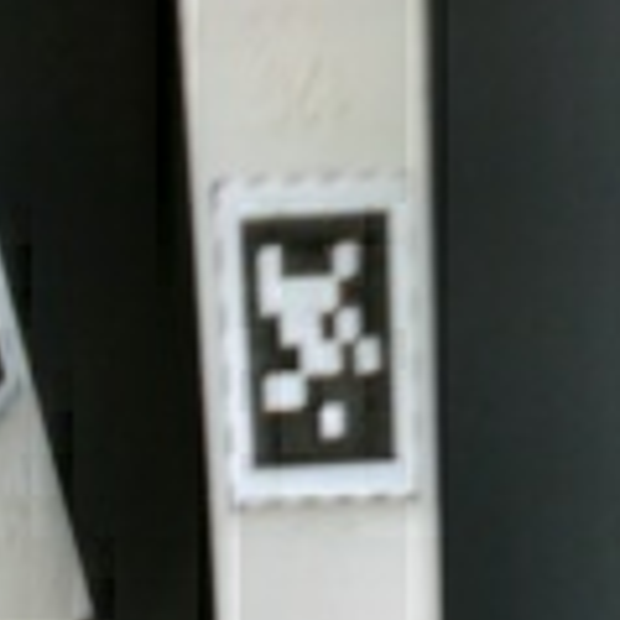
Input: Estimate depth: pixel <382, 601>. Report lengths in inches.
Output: I'd estimate 4.5 inches.
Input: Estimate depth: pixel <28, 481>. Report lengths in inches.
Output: I'd estimate 5.6 inches.
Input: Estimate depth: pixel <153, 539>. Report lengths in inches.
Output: I'd estimate 5.9 inches.
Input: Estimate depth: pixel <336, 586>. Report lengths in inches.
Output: I'd estimate 4.5 inches.
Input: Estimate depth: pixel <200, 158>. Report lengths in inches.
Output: I'd estimate 4.3 inches.
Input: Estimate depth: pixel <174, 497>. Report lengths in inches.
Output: I'd estimate 5.9 inches.
